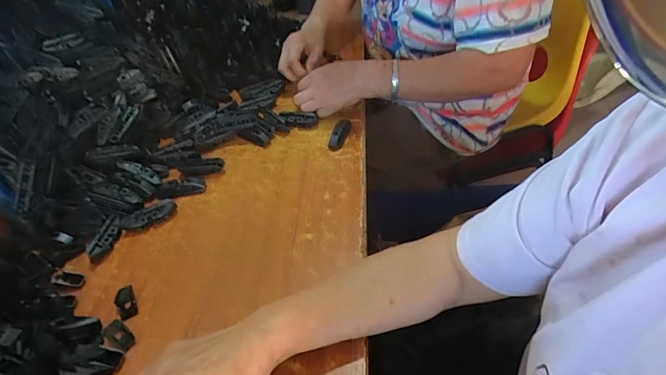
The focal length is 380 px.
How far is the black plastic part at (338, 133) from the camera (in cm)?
60.7
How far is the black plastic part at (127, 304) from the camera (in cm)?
42.3
